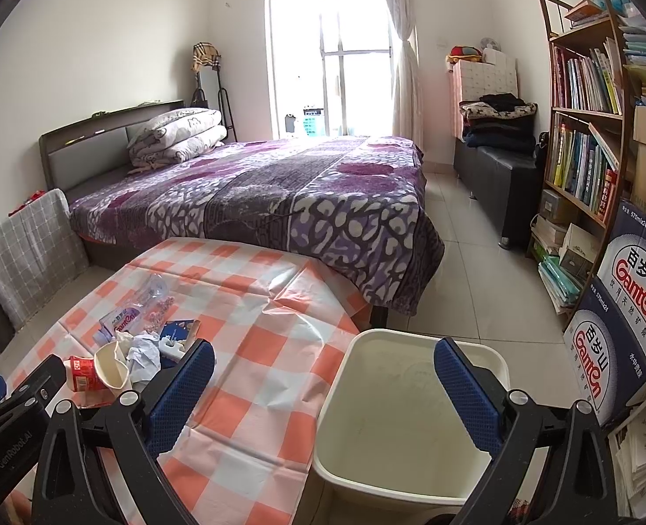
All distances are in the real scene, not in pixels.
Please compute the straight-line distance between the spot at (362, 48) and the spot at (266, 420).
Approximately 2830 mm
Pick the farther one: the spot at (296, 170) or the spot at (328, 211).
The spot at (296, 170)
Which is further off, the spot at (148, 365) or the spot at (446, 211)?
The spot at (446, 211)
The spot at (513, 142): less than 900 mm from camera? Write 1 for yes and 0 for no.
0
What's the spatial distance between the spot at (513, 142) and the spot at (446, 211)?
Approximately 668 mm
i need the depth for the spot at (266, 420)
Approximately 261 mm
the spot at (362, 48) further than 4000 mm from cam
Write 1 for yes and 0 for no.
0
